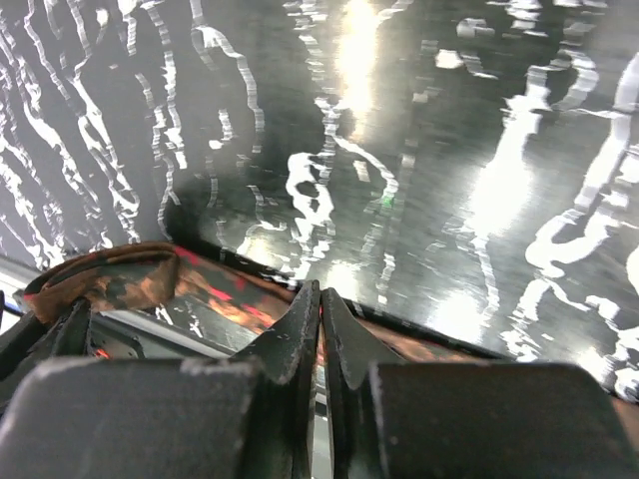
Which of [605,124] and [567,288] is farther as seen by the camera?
[567,288]

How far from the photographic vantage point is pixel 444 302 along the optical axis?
0.225 meters

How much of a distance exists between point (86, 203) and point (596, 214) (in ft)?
1.145

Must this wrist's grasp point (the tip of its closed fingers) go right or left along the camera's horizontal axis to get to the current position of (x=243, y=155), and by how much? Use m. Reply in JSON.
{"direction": "left", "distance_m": 0.045}

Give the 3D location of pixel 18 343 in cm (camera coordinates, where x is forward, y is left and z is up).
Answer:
(22.6, 17.9, -5.9)

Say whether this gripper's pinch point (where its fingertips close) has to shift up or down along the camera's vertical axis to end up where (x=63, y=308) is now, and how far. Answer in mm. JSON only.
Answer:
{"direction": "down", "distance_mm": 23}

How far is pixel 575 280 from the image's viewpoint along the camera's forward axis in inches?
7.33

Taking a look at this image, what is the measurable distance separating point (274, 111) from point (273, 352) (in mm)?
152

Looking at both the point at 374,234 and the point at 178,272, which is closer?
the point at 374,234

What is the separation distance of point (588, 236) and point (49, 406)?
0.656ft

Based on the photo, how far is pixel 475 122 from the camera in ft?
0.546

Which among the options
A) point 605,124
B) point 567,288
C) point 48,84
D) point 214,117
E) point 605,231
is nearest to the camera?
point 605,124

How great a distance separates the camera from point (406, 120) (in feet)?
0.584

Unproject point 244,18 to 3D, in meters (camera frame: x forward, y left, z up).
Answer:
(0.183, 0.037, 0.106)

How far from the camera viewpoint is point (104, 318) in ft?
1.407

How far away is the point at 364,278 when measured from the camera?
0.240m

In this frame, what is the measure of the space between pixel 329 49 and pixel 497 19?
0.227 feet

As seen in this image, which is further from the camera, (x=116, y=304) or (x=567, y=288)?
(x=116, y=304)

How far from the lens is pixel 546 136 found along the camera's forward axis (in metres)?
0.158

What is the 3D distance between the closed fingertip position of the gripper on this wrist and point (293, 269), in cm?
11.4

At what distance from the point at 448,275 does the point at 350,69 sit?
0.387 feet

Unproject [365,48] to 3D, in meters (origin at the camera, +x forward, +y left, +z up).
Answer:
(0.168, -0.018, 0.085)

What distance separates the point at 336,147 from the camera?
200 millimetres

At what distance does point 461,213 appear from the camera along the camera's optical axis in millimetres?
191

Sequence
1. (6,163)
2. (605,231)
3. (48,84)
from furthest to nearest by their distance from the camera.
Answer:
(6,163), (48,84), (605,231)

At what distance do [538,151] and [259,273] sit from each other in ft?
0.619

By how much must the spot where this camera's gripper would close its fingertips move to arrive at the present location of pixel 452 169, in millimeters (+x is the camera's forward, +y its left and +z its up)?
(32, -62, 54)
